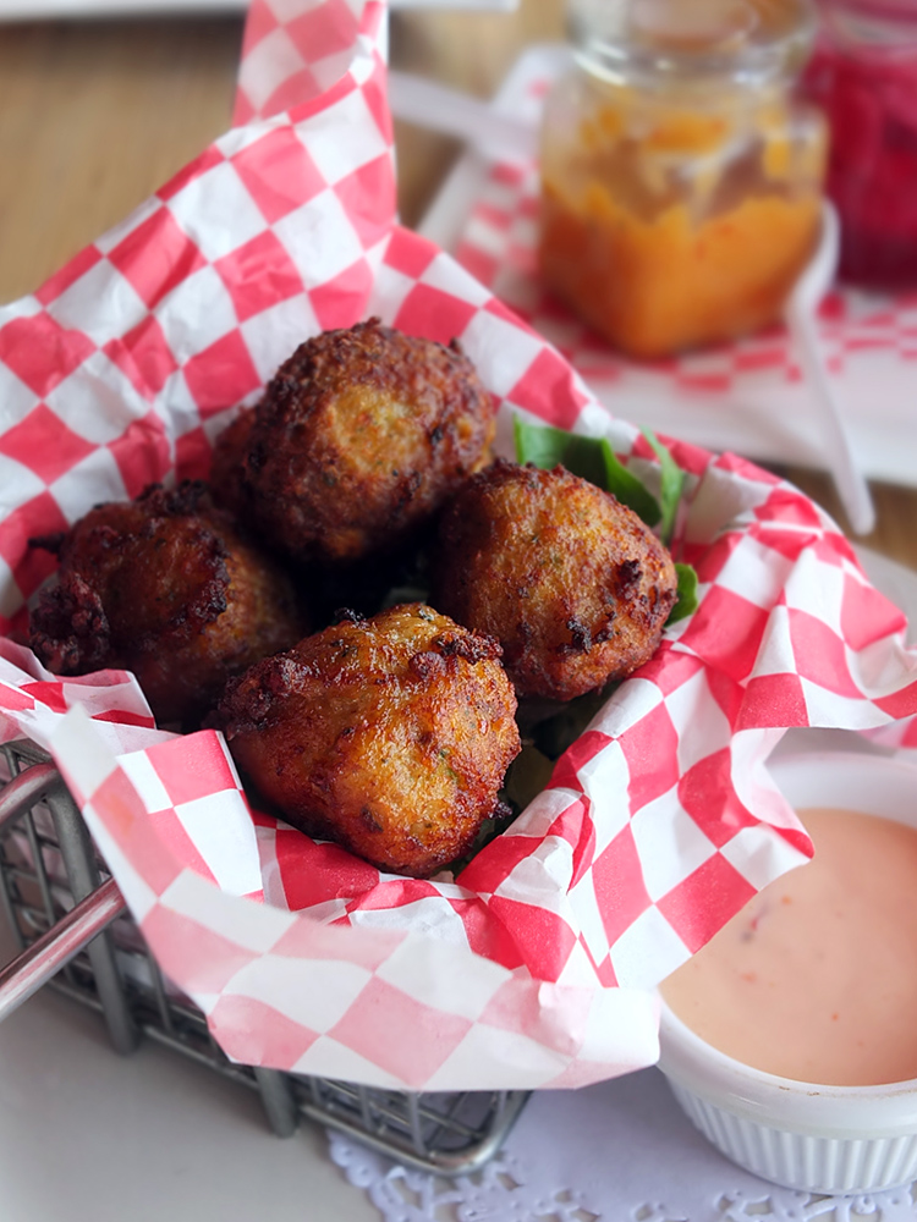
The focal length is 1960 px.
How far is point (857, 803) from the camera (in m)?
0.350
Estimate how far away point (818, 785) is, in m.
0.350
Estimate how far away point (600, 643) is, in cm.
31.6
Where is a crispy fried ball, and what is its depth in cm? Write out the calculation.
Position in the image: (379, 735)
Edge pixels: (218, 713), (516, 752)
Size in the image = √((516 - 218)² + (752 - 713)²) = 301 px
True size ≈ 4.6 cm
Distance from the camera = focal length × true size / size in the image = 1960 × 4.6 / 301 = 30.0 cm
